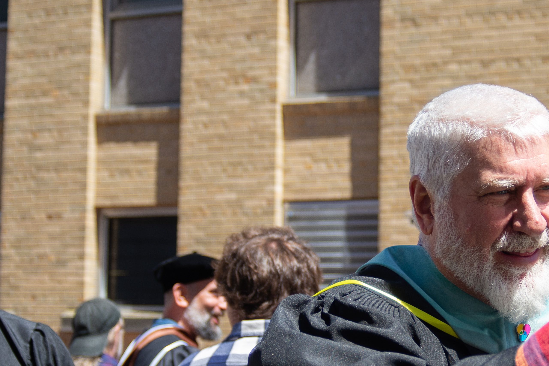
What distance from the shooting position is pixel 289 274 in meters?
3.80

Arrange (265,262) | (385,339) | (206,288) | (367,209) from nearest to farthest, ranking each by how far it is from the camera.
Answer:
(385,339) → (265,262) → (206,288) → (367,209)

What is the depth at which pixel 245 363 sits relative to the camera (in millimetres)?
3442

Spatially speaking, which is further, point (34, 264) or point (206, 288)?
point (34, 264)

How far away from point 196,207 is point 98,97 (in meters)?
2.07

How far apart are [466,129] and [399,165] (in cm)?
835

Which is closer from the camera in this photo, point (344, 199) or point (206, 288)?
point (206, 288)

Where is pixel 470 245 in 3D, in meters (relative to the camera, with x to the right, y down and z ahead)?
(0.43, 0.14, 2.06)

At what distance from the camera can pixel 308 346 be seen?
1.79 m

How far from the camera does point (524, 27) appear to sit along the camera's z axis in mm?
10009

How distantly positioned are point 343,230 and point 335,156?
0.89 meters

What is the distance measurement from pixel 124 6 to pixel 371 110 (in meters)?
3.71

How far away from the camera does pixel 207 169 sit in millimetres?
11423

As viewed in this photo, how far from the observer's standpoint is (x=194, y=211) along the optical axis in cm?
1140

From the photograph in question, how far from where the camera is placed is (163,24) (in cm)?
1231

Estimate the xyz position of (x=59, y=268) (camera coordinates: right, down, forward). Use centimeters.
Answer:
(-262, 106, 1205)

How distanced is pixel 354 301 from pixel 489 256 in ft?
1.06

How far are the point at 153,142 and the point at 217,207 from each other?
1.35 metres

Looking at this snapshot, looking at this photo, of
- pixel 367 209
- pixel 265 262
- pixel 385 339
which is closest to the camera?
pixel 385 339

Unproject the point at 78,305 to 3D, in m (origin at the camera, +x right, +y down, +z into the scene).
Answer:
(-2.04, 1.30, 10.24)

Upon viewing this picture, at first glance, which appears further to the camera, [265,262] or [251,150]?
[251,150]

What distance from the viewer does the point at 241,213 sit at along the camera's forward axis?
11.2 meters

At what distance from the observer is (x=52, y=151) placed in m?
12.3
